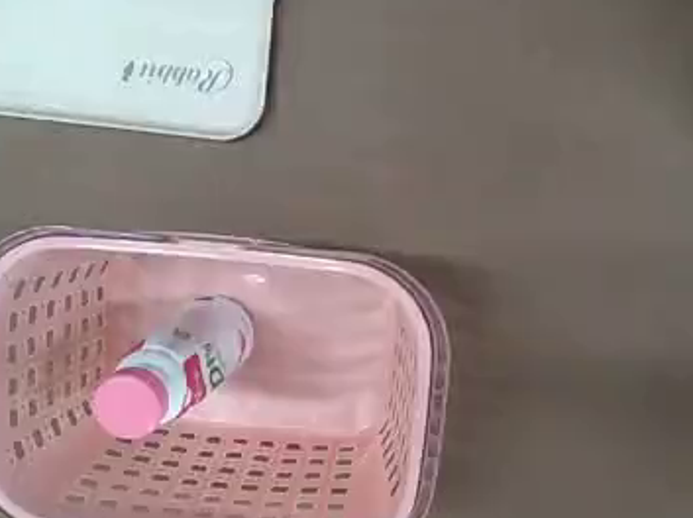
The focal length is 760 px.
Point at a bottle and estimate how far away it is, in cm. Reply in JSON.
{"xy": [183, 362], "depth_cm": 47.5}
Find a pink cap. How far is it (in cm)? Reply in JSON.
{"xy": [132, 401], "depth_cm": 43.2}
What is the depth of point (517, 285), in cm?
62.6
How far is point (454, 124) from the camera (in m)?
0.60
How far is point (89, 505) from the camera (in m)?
0.51
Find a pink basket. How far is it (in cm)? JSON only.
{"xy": [311, 458], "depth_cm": 60.8}
